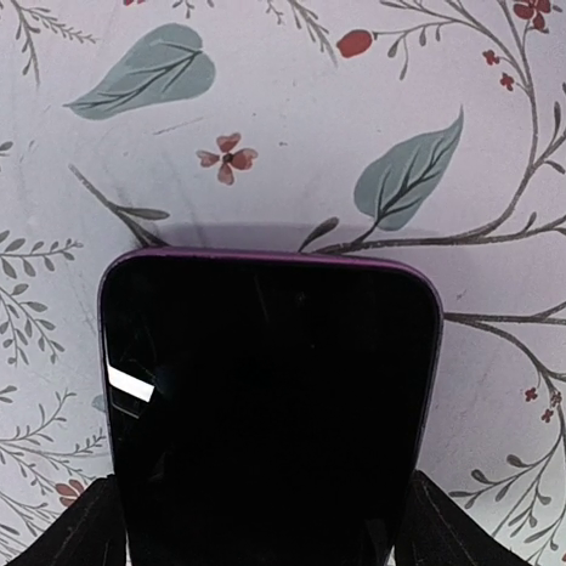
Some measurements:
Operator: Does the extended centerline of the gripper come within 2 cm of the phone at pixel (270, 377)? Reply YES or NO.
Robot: NO
